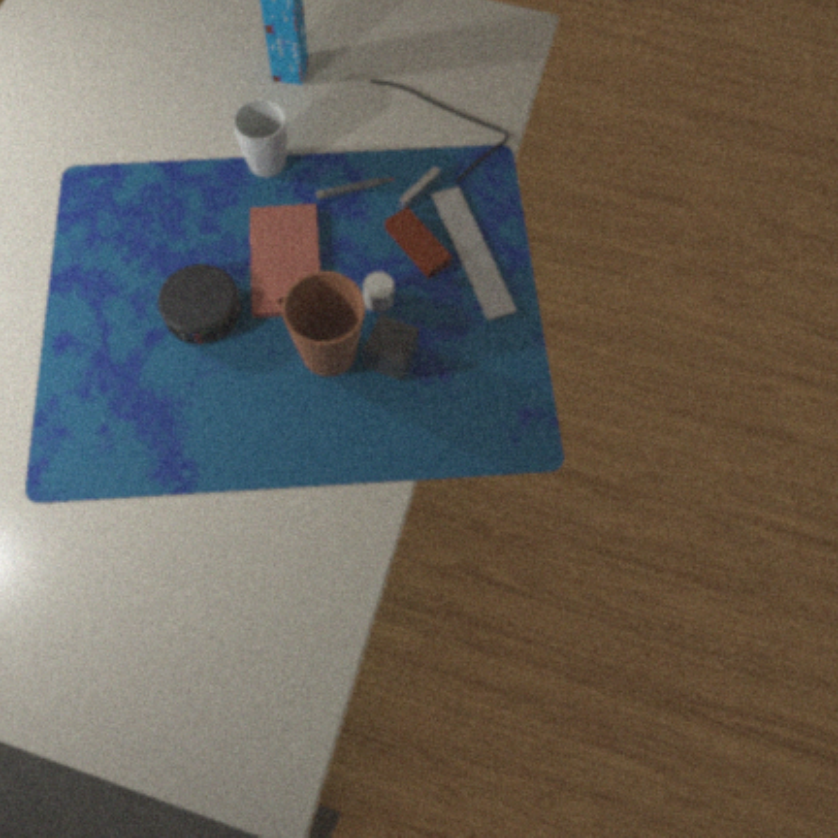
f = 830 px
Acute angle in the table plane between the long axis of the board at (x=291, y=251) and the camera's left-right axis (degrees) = 84 deg
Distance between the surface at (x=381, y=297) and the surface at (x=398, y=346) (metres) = 0.07 m
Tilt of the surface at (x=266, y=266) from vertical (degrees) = 90 deg
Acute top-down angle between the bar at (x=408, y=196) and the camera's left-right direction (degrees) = 49 deg
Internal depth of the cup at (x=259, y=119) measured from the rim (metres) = 0.07 m
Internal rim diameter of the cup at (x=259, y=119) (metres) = 0.06 m
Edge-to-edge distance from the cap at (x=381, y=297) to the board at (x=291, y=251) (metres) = 0.05 m
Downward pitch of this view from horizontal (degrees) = 68 deg
